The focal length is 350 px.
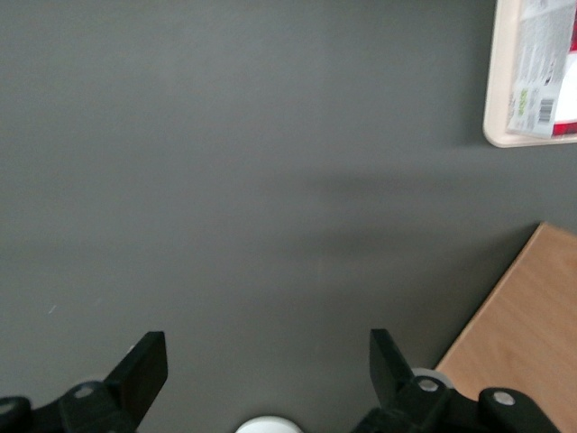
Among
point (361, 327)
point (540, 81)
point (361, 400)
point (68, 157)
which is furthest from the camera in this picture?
point (361, 400)

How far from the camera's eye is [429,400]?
0.317ft

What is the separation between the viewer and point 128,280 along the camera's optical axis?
0.59 m

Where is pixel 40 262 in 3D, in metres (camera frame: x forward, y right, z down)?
(0.576, -0.416, 0.069)

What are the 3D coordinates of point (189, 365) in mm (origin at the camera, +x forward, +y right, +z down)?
(650, -189, 270)

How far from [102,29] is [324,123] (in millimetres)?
318

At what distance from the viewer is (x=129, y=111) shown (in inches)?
19.38

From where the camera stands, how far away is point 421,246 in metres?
0.56

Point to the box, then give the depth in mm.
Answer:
(544, 68), 418 mm

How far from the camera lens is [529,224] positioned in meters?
0.55

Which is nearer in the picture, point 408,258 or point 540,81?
point 540,81

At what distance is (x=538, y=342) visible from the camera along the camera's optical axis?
46.9 centimetres

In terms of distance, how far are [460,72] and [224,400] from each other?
0.69 metres

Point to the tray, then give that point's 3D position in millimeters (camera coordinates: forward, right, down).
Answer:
(497, 107), at (484, 287, -158)

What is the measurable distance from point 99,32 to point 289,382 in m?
0.64

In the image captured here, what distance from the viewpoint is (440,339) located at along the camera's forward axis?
0.63 m

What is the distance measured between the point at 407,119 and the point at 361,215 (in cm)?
15.5

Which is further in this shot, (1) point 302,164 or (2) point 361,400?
(2) point 361,400

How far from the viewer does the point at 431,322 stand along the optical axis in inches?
24.24
